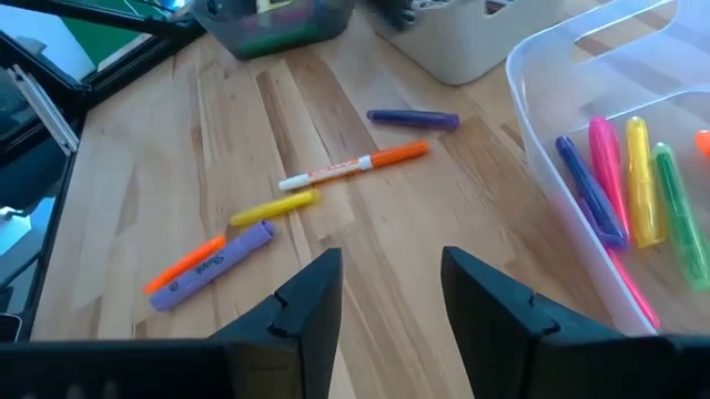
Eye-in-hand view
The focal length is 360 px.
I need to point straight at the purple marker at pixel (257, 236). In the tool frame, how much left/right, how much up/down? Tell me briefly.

Go 9.6 centimeters left and 7.7 centimeters down.

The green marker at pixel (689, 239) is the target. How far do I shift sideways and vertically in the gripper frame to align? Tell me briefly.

It's 16.2 centimeters right and 3.0 centimeters down.

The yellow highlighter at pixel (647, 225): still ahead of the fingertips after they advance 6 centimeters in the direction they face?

yes

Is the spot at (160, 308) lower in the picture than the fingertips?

Yes.

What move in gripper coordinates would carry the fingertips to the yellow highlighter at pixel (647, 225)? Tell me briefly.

Go 14.6 centimeters right, 2.6 centimeters down and 8.3 centimeters forward.

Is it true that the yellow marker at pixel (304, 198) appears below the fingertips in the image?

No.

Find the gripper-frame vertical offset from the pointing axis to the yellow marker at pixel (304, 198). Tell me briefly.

Move 5.2 centimeters down.

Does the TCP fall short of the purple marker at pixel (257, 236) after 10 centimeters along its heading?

yes

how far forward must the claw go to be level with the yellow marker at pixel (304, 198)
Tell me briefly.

19.3 centimeters more.

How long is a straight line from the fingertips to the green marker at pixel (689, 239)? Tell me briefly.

Close to 18.0 centimeters.

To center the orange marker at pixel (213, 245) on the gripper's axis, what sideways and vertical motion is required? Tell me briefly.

Move 14.2 centimeters left and 9.4 centimeters down.

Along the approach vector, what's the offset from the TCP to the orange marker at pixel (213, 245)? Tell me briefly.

The orange marker at pixel (213, 245) is 18.9 centimeters ahead.

